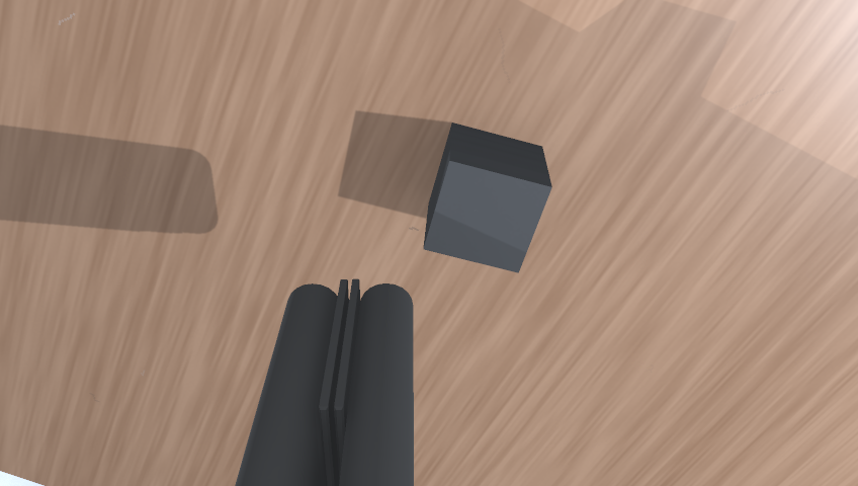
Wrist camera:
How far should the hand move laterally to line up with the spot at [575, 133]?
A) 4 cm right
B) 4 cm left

A

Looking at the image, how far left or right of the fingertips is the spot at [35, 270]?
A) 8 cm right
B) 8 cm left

B

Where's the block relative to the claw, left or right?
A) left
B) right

B

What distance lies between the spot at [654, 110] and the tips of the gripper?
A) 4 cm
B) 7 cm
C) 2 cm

B

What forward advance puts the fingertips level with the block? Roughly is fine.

2 cm

